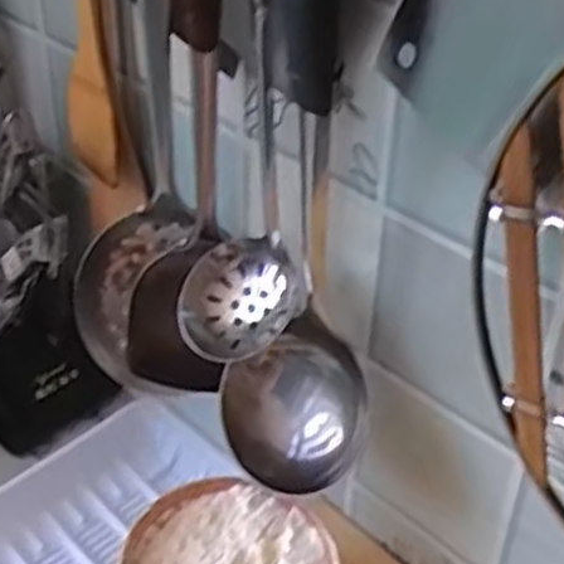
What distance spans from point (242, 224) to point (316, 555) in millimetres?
190

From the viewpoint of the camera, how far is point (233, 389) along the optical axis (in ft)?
1.662

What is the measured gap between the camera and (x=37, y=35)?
61.8 centimetres

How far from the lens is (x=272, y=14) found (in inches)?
15.58

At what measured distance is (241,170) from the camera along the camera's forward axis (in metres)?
0.519

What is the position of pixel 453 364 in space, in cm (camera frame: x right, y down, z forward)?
(8.8, 4.2, 47.7)

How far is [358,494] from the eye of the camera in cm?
57.1

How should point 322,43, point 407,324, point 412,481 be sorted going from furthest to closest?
point 412,481, point 407,324, point 322,43

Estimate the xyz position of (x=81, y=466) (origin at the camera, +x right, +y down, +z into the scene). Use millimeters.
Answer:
(-148, 135, 665)

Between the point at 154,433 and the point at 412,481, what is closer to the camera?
the point at 412,481

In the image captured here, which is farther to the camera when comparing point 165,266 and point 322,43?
point 165,266

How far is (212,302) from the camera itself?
1.627 feet

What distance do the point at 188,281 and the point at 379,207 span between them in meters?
0.115

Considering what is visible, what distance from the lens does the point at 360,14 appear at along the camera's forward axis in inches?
15.62

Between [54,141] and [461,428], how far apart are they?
0.368 metres

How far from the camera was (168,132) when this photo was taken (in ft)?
1.589

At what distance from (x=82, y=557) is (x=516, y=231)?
415 mm

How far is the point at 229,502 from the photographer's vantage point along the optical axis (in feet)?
1.741

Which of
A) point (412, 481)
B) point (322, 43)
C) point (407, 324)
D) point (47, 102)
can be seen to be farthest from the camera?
point (47, 102)

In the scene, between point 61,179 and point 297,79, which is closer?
point 297,79

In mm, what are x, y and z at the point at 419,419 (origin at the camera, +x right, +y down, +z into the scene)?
(74, 74, 503)

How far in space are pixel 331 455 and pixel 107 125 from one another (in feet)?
0.809

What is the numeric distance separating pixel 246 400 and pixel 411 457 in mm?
99
